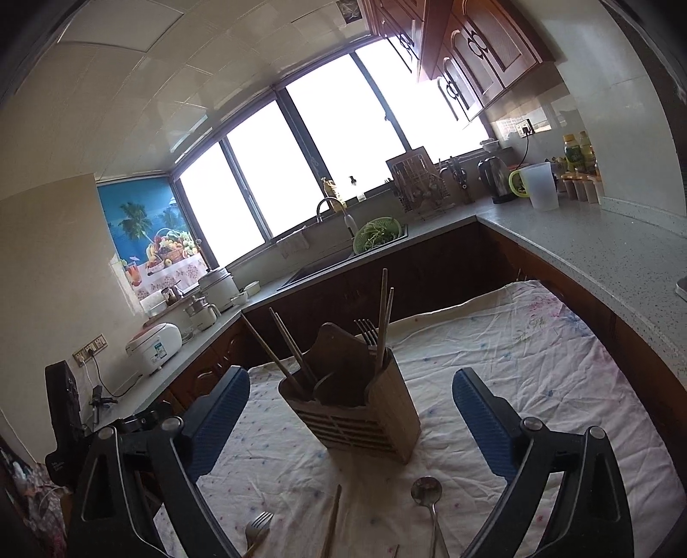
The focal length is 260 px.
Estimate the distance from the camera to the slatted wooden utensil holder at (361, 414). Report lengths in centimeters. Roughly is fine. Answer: About 26 centimetres.
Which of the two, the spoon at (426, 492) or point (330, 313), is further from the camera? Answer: Point (330, 313).
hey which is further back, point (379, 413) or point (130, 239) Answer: Point (130, 239).
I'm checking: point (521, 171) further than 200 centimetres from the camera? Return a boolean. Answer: False
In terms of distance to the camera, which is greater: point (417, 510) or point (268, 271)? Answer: Point (268, 271).
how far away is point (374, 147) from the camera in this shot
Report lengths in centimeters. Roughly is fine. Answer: About 172 centimetres.
